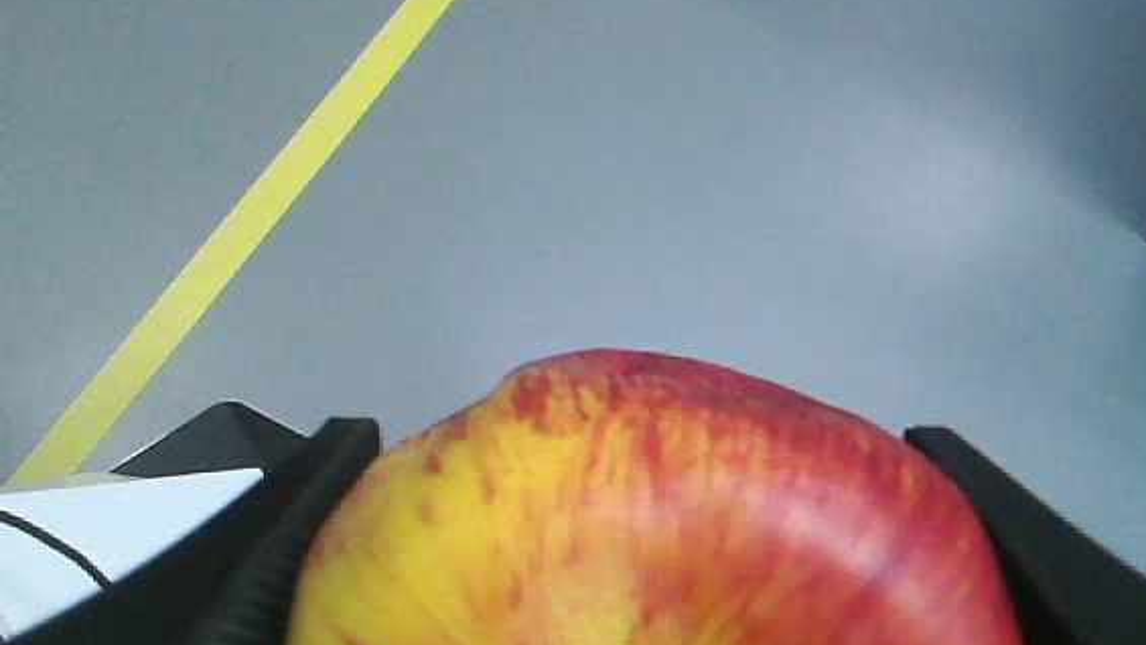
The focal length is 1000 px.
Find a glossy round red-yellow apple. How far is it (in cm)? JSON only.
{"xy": [641, 560], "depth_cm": 7.9}
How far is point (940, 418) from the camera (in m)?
1.190
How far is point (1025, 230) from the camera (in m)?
1.288
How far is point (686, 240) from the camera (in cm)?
125.3
